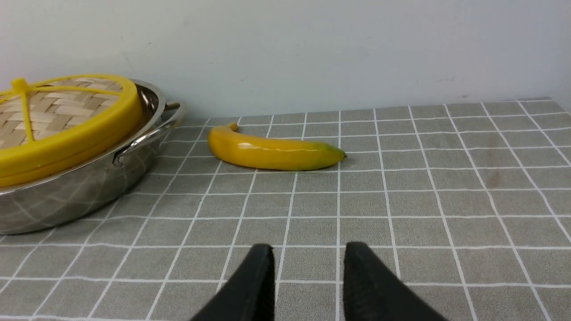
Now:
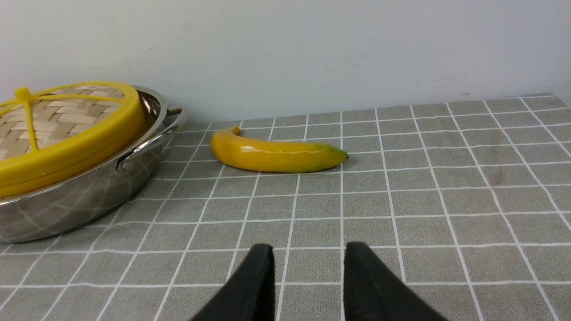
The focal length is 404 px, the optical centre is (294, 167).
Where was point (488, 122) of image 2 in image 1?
[486, 125]
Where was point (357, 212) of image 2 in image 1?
[354, 212]
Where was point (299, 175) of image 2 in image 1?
[296, 173]
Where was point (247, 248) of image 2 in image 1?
[243, 246]
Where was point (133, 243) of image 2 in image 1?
[128, 237]
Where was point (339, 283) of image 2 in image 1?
[334, 282]
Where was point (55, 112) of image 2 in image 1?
[52, 104]
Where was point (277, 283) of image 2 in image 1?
[275, 282]
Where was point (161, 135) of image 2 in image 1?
[159, 130]
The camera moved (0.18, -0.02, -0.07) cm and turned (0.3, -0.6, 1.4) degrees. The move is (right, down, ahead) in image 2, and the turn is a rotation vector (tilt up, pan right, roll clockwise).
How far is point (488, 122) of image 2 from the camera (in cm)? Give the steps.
In image 1: (486, 125)
Lens distortion: small
With the camera's turn undone = (486, 125) rotated by (-0.3, 0.6, -1.4) degrees = (490, 122)
Parallax in x = 490 - 488 = 2 px, too small to triangulate
Depth ≈ 52.4 cm
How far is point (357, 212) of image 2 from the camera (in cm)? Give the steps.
In image 1: (354, 212)
Lens distortion: small
With the camera's turn undone = (354, 212) rotated by (-0.3, 0.6, -1.4) degrees = (359, 213)
Parallax in x = 359 - 357 = 2 px, too small to triangulate
Depth ≈ 40.0 cm
